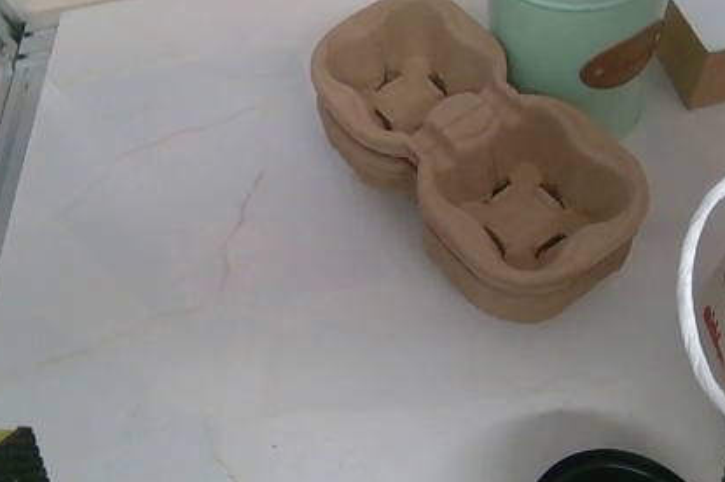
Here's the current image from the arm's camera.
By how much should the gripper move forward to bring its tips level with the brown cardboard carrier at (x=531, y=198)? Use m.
Roughly 0.293 meters ahead of the tips.
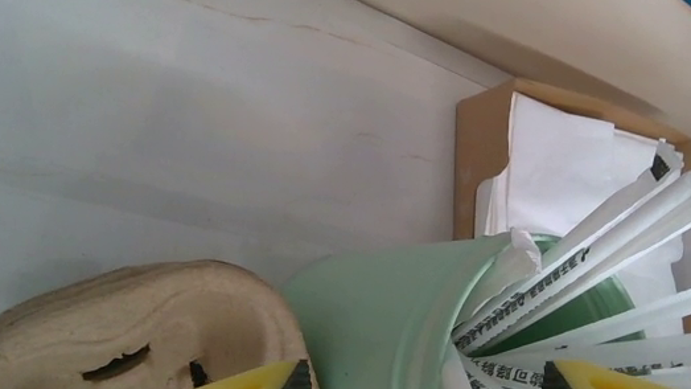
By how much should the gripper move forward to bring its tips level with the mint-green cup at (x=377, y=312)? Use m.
Roughly 0.078 meters ahead of the tips.
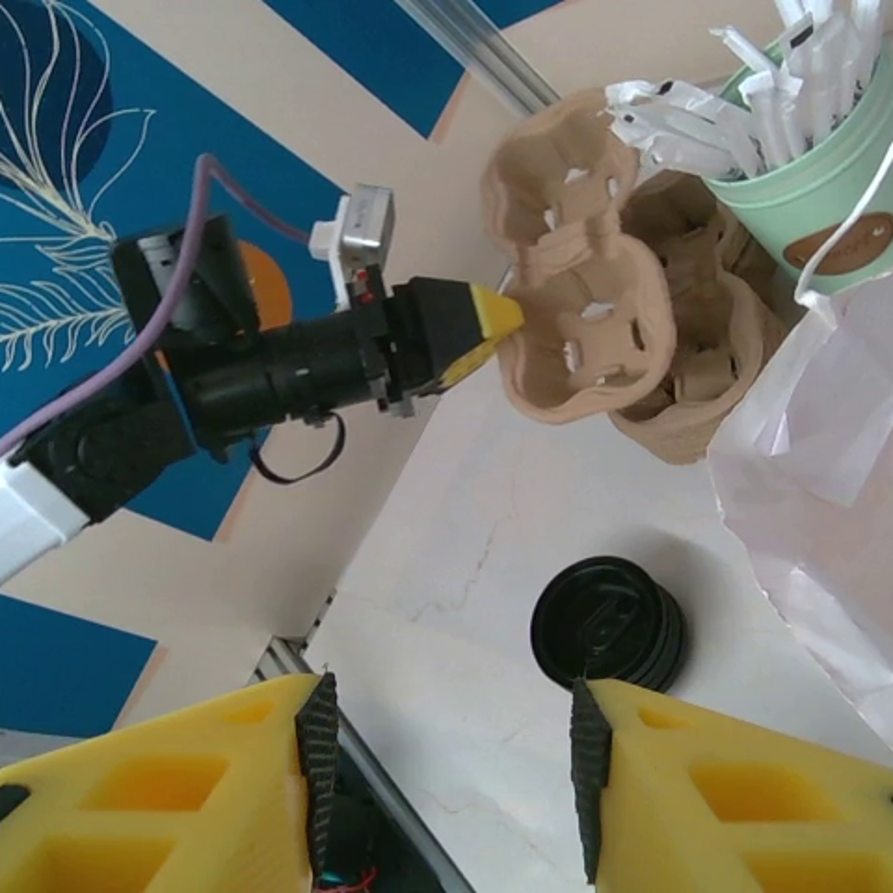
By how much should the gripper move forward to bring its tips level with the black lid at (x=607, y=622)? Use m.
Roughly 0.303 meters ahead of the tips.
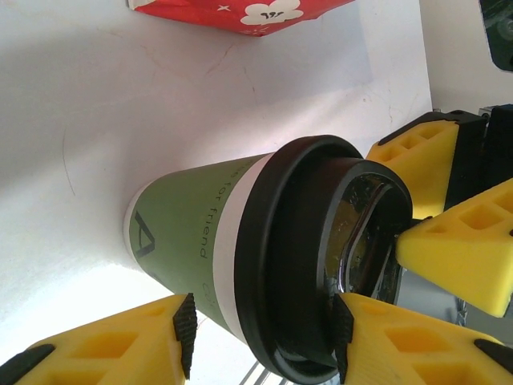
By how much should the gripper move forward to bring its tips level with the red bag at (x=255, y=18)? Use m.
Roughly 0.136 meters ahead of the tips.
